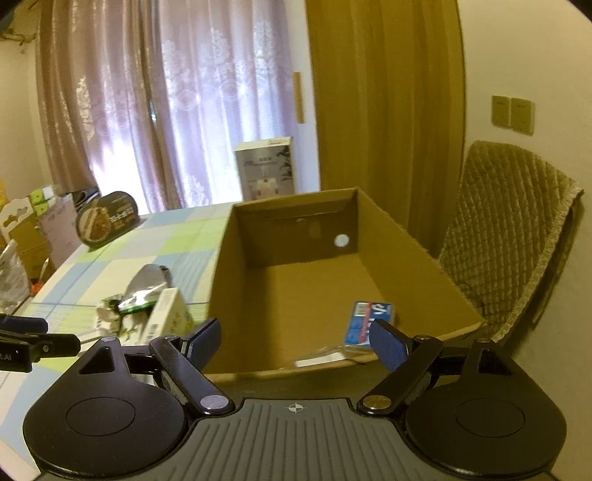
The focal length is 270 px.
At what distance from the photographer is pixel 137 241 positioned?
0.668 meters

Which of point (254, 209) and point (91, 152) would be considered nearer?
point (254, 209)

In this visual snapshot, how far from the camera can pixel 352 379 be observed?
0.557 ft

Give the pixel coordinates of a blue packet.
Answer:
[366,320]

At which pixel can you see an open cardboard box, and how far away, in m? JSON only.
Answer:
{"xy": [392, 237], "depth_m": 0.335}

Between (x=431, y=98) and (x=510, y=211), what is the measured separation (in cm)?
42.0

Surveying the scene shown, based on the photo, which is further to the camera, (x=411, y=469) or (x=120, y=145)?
(x=120, y=145)

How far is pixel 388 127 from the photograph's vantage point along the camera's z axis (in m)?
0.727

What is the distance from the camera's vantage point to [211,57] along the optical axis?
123.2cm

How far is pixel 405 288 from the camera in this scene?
315mm

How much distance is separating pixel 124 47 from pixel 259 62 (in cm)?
86.1

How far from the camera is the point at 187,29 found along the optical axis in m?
1.111

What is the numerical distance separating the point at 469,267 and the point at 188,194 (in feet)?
5.103

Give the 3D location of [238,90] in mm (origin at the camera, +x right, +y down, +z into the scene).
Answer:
(-314, -927, 1343)

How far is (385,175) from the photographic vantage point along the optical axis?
80.6cm

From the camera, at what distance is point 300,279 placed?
467mm

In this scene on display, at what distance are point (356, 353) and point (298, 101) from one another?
102.9 cm

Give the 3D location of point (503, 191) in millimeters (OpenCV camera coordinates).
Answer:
(534, -162, 544)

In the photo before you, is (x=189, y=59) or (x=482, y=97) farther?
(x=189, y=59)
